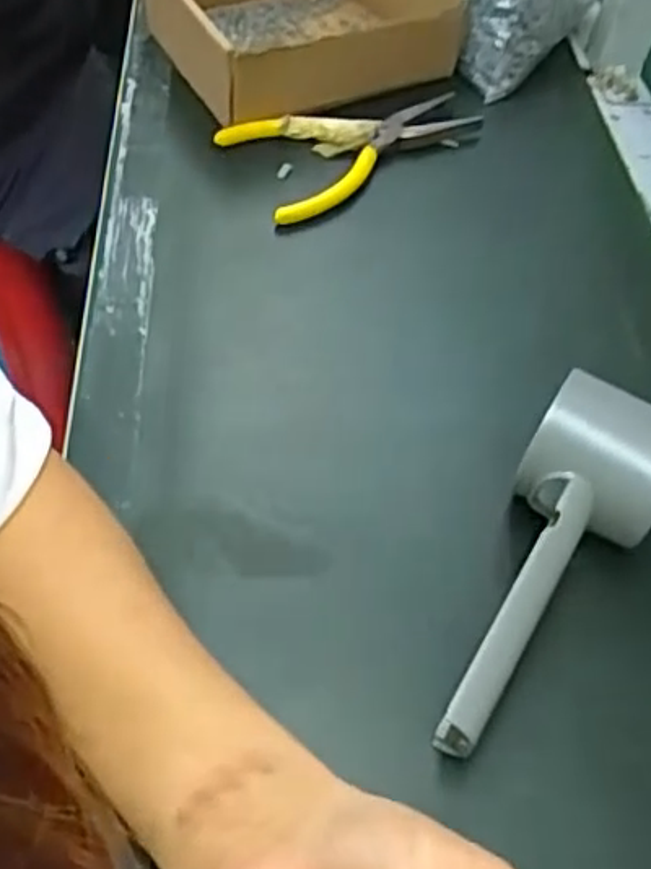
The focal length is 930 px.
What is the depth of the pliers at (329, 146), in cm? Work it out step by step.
Edge pixels: (213, 138), (452, 97)
True size parallel to the image plane ~ 14.4 cm
Apparent size = sqrt((452 - 213)**2 + (138 - 97)**2) = 242 px
Depth = focal length * true size / apparent size = 930 * 14.4 / 242 = 55.3 cm
